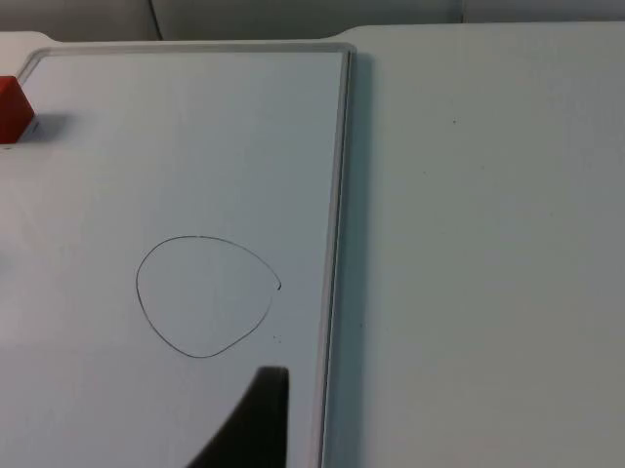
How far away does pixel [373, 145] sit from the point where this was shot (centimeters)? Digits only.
57.5
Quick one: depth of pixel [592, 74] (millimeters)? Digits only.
622
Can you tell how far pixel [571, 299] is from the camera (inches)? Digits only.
17.5
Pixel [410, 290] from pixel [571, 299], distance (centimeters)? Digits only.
11.7
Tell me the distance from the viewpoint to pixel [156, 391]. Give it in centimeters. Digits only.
41.7
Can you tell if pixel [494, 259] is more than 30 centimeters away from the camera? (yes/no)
yes
